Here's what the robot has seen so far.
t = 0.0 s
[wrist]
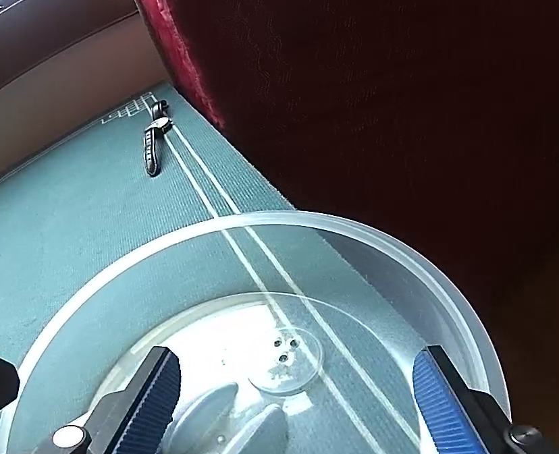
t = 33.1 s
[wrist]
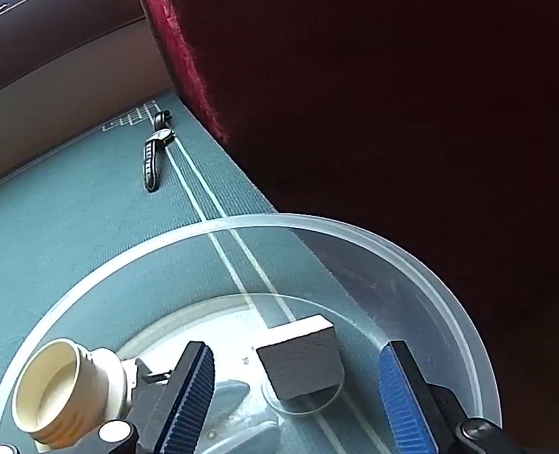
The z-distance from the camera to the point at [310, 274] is 0.228 metres.
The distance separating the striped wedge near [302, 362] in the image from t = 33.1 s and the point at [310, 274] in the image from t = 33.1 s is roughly 0.080 metres.
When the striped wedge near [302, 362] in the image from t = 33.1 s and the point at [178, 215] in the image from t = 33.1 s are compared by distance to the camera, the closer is the striped wedge near [302, 362] in the image from t = 33.1 s.
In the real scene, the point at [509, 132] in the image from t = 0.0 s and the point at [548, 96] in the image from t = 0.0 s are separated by 0.152 metres, point to point.
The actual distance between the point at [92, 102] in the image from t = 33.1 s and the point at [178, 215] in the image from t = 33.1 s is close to 0.394 metres.
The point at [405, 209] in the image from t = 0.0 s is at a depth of 0.608 metres.
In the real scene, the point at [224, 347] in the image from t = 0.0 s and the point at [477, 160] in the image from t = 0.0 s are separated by 0.592 metres, point to point.
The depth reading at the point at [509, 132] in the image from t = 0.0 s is 0.648 metres.
